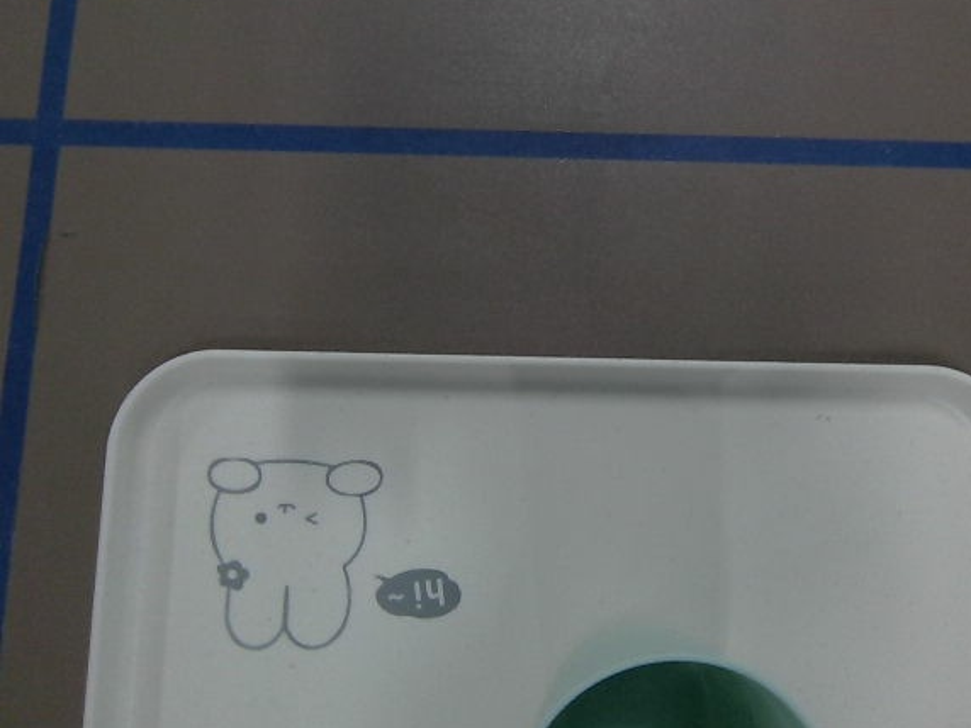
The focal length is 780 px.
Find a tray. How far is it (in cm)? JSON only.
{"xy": [370, 557], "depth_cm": 26.7}
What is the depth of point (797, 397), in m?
0.274
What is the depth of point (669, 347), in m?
0.279
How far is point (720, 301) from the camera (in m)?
0.282
